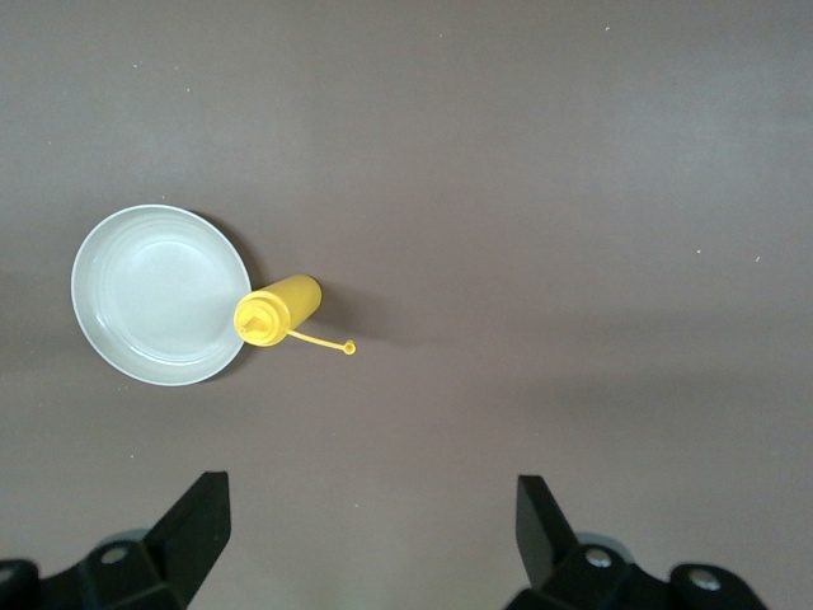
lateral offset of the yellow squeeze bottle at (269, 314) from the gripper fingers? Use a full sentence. With respect to the gripper tips, the lateral displacement of the yellow squeeze bottle at (269, 314) is 100 millimeters left.
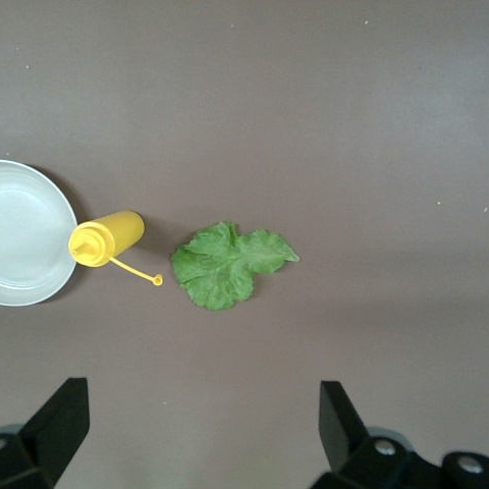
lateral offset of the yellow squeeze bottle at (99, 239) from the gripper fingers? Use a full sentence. With respect to the gripper tips, the lateral displacement of the yellow squeeze bottle at (99, 239) is 121 millimeters left.
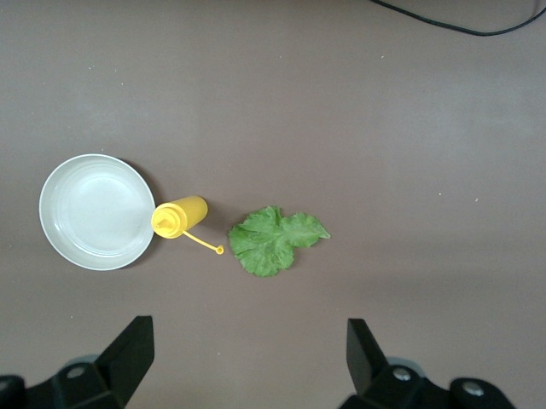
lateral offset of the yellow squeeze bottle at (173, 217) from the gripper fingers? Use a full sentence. With respect to the gripper tips, the lateral displacement of the yellow squeeze bottle at (173, 217) is 116 millimeters left.
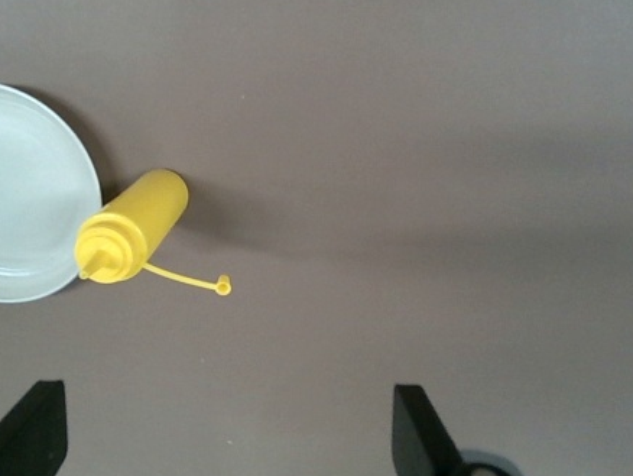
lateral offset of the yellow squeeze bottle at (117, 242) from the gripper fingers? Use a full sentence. With respect to the gripper tips, the lateral displacement of the yellow squeeze bottle at (117, 242) is 81 millimeters left.
